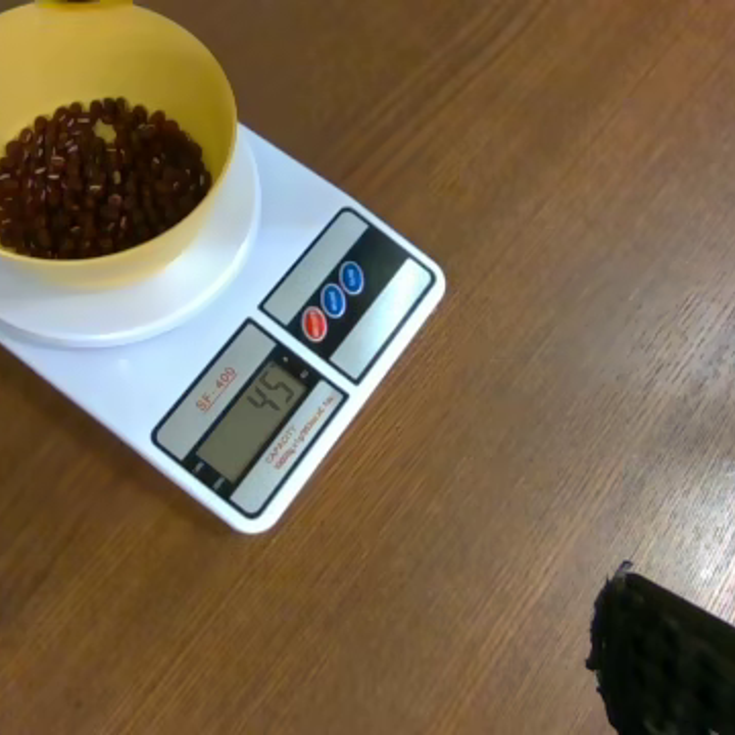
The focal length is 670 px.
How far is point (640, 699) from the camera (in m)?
0.088
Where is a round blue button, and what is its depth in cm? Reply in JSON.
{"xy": [333, 299], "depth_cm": 30.1}
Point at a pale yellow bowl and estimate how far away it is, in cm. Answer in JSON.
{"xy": [54, 54], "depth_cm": 27.7}
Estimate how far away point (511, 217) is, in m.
0.344
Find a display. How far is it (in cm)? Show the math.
Location: (258, 415)
Opposite edges: (214, 469), (289, 374)
Size in the image = sqrt((289 - 214)^2 + (469 - 374)^2) = 121 px
Actual size: about 5.1 cm
Distance = focal length * actual size / size in the image = 670 * 5.1 / 121 = 28.2 cm
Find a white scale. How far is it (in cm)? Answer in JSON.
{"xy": [225, 360], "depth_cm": 28.5}
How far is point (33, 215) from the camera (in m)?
0.277
